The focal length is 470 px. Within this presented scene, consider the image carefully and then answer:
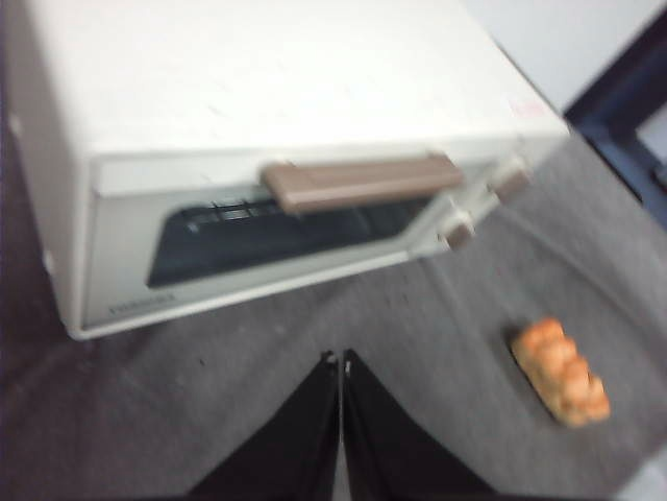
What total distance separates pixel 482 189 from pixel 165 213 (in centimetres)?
27.5

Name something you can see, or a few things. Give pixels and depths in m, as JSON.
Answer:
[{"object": "orange-golden bread", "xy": [561, 371], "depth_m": 0.464}, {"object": "table", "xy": [261, 344], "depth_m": 0.387}, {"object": "oven", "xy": [261, 125], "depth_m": 0.228}]

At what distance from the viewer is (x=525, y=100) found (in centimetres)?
37.8

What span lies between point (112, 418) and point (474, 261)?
1.363 feet

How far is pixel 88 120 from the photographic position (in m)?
0.186

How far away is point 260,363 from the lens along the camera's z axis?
0.379m

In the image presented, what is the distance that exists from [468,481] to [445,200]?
34.6cm

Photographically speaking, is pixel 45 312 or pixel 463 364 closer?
pixel 45 312

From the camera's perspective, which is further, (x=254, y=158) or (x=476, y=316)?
(x=476, y=316)

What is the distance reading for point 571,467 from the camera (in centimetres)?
45.6

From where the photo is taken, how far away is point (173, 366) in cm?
34.8

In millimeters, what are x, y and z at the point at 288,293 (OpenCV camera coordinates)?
(-48, 39, 427)

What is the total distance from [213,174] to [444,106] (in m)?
0.169

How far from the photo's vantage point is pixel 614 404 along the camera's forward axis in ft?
1.750

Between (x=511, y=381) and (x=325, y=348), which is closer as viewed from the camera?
(x=325, y=348)

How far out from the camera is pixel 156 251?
0.268 metres

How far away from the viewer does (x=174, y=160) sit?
20.5cm

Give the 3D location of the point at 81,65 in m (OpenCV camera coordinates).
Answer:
(-0.109, -0.078, 0.200)
